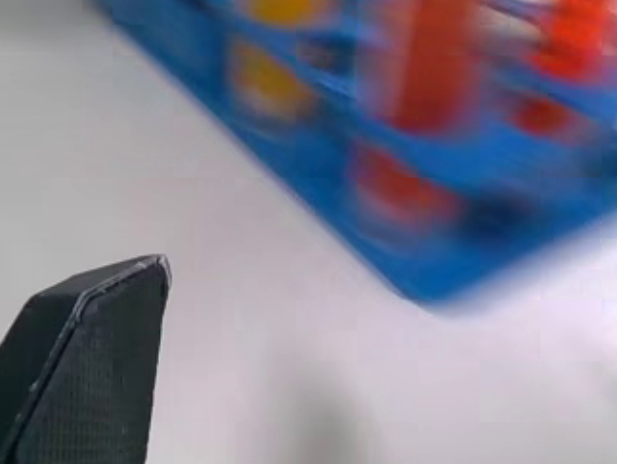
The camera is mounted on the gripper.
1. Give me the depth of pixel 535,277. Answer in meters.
0.219 m
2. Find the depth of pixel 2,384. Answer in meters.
0.068 m
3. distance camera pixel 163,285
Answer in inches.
4.1 in
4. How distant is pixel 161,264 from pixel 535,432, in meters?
0.114 m
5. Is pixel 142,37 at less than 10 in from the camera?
no
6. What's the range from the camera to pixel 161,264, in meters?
0.105 m
